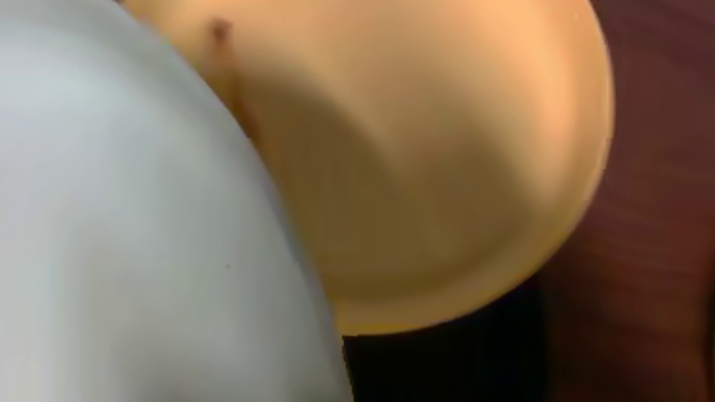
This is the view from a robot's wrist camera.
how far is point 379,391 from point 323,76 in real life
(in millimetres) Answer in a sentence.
Going straight from point 323,76 to point 379,391 covers 126 millimetres.
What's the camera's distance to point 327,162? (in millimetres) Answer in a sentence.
The z-distance from the camera to point 327,162 is 249 millimetres.
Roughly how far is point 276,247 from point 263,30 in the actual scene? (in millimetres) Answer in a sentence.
Between point 276,247 and point 263,30, the distance is 175 millimetres.
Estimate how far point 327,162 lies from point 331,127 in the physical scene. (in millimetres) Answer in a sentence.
The Euclidean distance from point 331,127 to point 327,162 measures 15 millimetres.
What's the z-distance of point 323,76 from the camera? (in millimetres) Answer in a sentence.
Point 323,76 lies at roughly 260 millimetres from the camera.
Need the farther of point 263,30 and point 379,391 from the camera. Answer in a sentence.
Of point 263,30 and point 379,391, the more distant from the viewpoint is point 263,30.
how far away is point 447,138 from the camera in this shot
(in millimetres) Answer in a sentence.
The picture puts point 447,138 at a depth of 251 millimetres.
